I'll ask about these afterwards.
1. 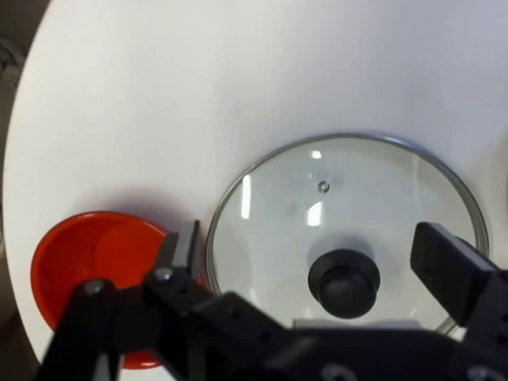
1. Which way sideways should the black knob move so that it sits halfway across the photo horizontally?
left
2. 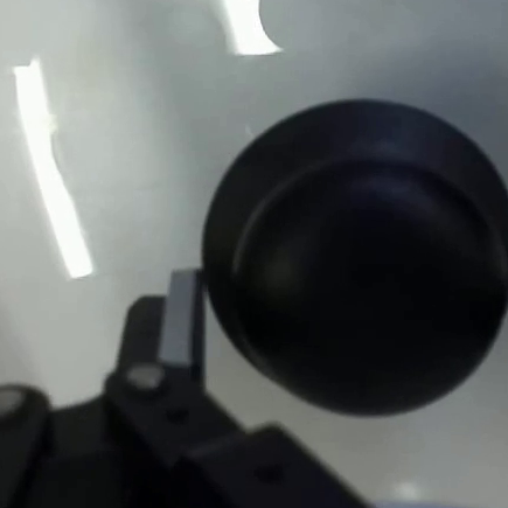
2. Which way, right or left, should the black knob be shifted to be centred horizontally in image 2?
left
